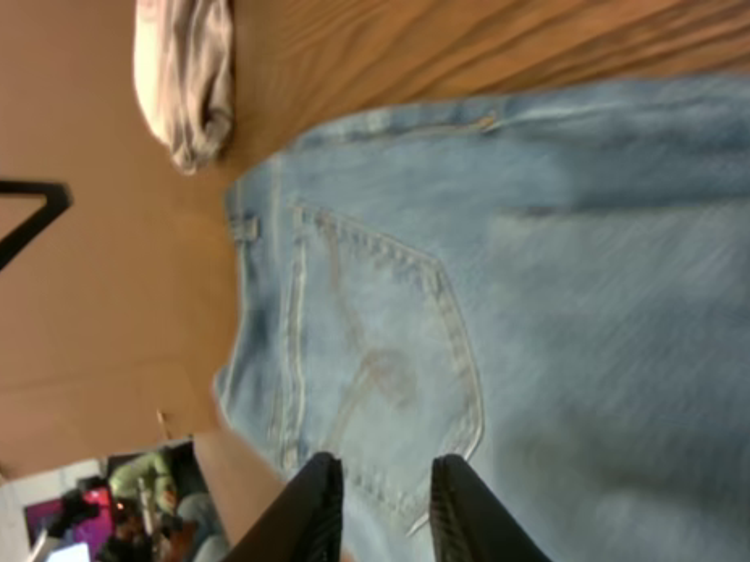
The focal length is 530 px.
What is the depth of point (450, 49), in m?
0.189
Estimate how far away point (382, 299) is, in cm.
22.0
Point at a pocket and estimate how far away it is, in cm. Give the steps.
Pixel: (383, 377)
Opposite edges: (383, 509), (387, 236)
Size in the image = √((387 − 383)² + (509 − 236)²) = 273 px
True size ≈ 12.1 cm
Distance = focal length × true size ÷ size in the image = 530 × 12.1 ÷ 273 = 23.5 cm
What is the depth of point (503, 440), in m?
0.166
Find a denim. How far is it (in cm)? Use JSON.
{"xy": [574, 275], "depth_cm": 13.8}
